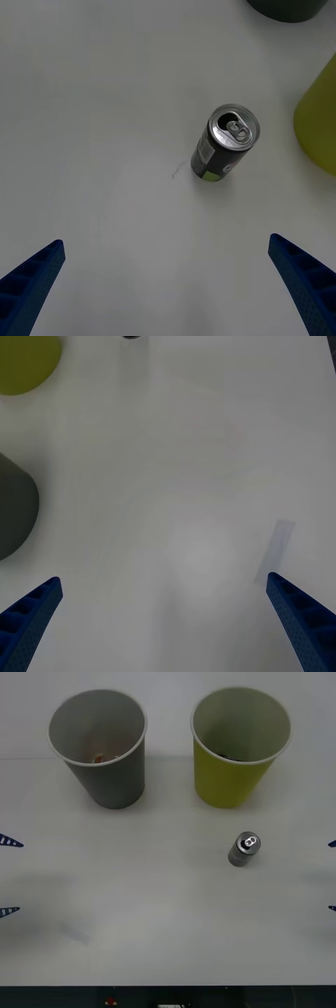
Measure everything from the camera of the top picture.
**Question:** Determine whether the spot at pixel <107, 222> is located at a distance greater than 20 centimetres from the camera. Yes or no?
**Answer:** yes

**Question:** Which has the larger depth value, the spot at pixel <111, 323> or the spot at pixel <91, 173>?
**Answer:** spot at pixel <91, 173>

**Question:** The can at <224, 144> vs the spot at pixel <57, 80>: is the first one farther from the camera? Yes or no?
**Answer:** no

